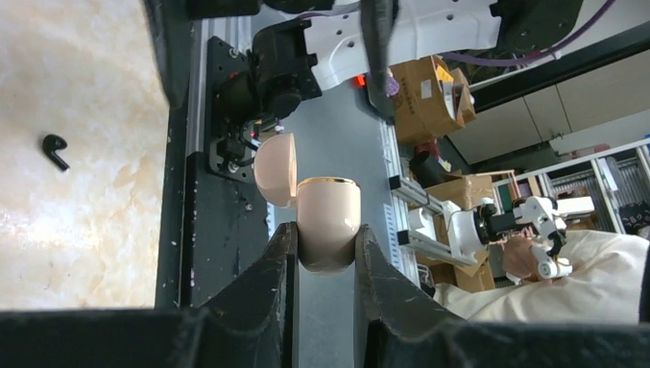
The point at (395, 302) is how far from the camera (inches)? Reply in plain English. The point at (395, 302) lies at roughly 3 in from the camera.
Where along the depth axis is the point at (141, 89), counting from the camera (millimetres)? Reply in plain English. The camera is separated from the point at (141, 89) by 441 mm.
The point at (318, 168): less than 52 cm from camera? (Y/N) N.
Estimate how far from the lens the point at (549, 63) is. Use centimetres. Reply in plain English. The point at (549, 63) is at a depth of 411 cm.
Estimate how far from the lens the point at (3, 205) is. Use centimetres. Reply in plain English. Seen from the camera, the point at (3, 205) lies at a depth of 30 cm.
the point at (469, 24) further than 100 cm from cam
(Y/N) N.
